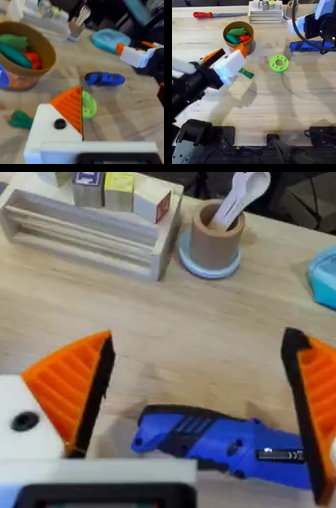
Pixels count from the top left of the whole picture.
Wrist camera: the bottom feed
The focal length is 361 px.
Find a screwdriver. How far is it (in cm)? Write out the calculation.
Position in the image: (215, 440)
Opposite edges: (220, 470), (231, 416)
Span in the image = √((231 − 220)² + (470 − 416)²) = 55 px
True span ≈ 4.8 cm
Distance = focal length × true span / span in the image = 361 × 4.8 / 55 = 31.5 cm
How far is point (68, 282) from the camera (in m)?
0.409
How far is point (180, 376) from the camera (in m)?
0.378
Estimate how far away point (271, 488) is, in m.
0.340
